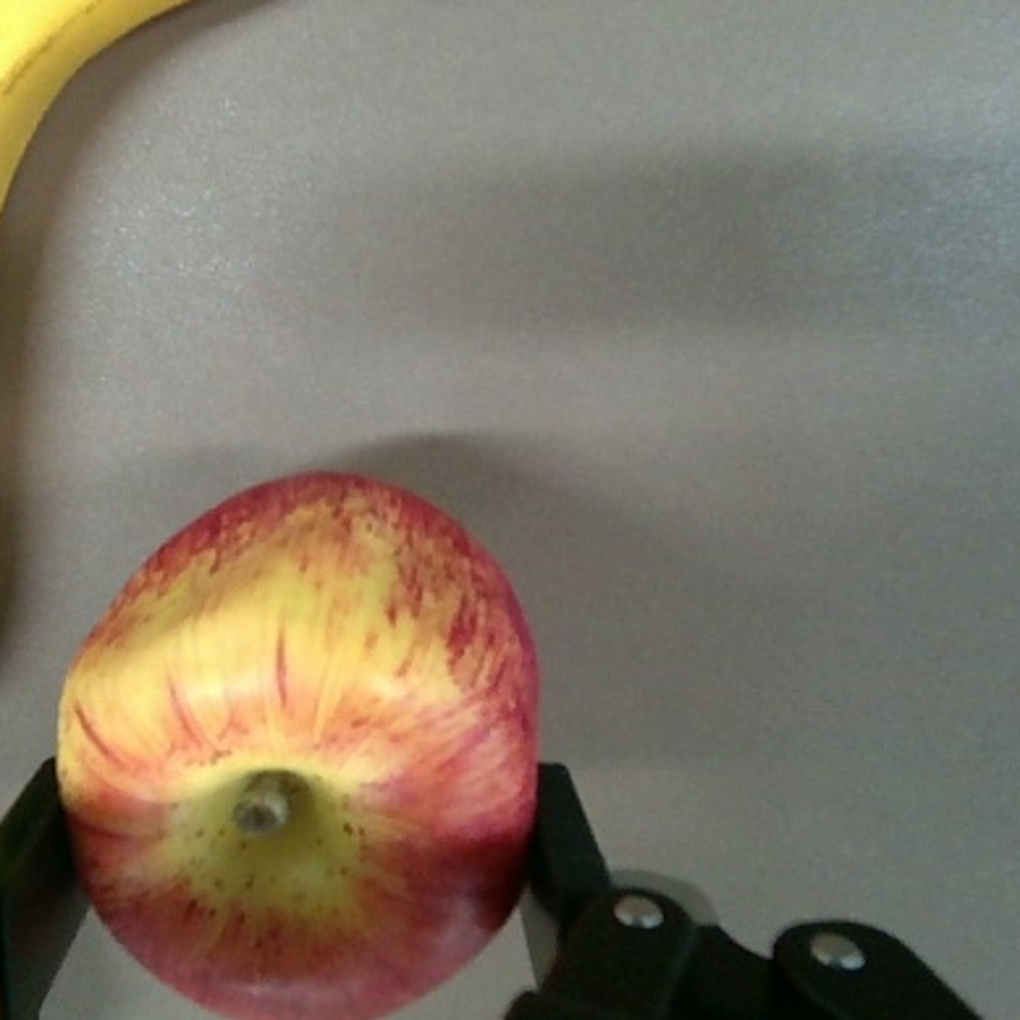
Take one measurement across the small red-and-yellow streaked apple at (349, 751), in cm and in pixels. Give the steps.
Physical size ≈ 6.3 cm
Edge pixels: (58, 751), (536, 751)
Size in pixels = 536 - 58 = 478 px
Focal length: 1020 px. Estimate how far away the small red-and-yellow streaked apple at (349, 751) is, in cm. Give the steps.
Distance from the camera = focal length × physical size / size in pixels = 1020 × 6.3 / 478 = 13.4 cm
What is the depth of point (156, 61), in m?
0.191
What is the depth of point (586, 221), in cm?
18.9
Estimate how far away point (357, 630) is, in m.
0.125
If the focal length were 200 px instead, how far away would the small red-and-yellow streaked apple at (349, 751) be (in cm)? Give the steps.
Distance from the camera = focal length × physical size / size in pixels = 200 × 6.3 / 478 = 2.6 cm
